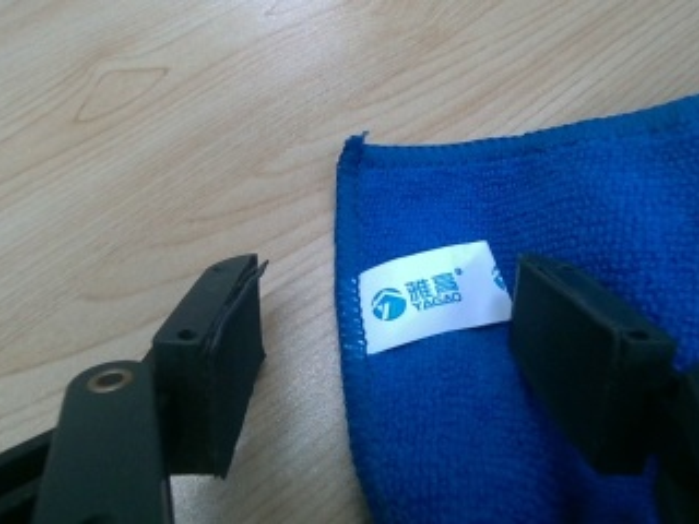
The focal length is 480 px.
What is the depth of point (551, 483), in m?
0.081
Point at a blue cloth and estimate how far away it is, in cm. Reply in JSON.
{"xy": [649, 195], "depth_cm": 11.3}
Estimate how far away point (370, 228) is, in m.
0.120
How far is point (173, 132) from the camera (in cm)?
13.3
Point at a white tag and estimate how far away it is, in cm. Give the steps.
Position in the image: (433, 291)
Edge pixels: (364, 311), (500, 277)
Apparent size = √((500 - 364)² + (311 - 277)²) = 140 px
Actual size ≈ 3.1 cm
Distance from the camera = focal length · actual size / apparent size = 480 · 3.1 / 140 = 10.6 cm
